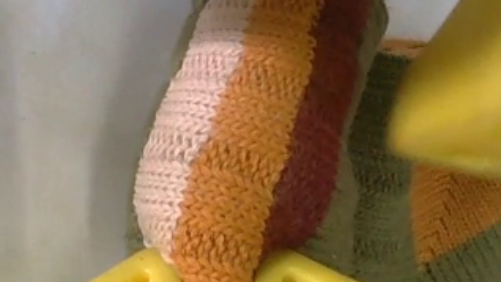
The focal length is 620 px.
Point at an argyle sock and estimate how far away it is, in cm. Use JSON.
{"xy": [244, 166], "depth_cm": 8.5}
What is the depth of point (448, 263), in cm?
13.8
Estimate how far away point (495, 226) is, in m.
0.14
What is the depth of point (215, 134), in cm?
8.7
